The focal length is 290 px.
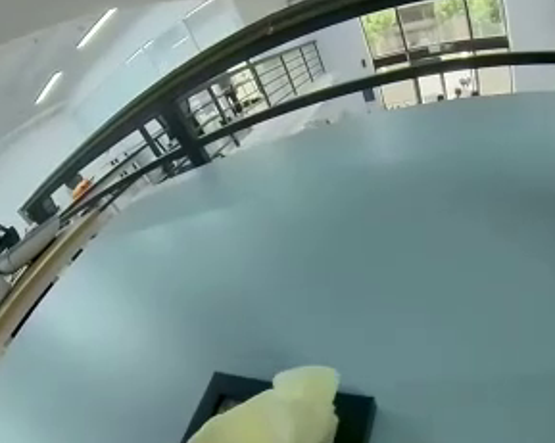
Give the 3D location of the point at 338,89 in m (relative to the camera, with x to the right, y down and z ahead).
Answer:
(0.165, -0.378, 0.802)

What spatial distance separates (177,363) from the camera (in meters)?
0.22

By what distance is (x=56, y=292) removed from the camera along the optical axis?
0.57 m

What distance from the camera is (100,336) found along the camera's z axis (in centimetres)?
31.3

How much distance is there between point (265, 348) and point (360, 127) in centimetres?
46.0

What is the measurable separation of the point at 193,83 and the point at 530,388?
3.404ft

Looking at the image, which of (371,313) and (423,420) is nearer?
(423,420)

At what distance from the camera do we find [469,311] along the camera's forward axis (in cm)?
15.1

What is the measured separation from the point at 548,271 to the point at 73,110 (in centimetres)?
777.3

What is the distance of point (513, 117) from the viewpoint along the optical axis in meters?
0.36

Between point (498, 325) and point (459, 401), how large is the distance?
2.21 inches

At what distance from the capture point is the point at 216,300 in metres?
0.27

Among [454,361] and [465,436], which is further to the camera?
[454,361]

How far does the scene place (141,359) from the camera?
24.3 cm

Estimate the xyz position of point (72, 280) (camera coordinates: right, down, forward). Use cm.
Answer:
(-46.4, 10.9, 56.9)

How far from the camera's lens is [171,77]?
2.984ft

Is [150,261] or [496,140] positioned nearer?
[496,140]
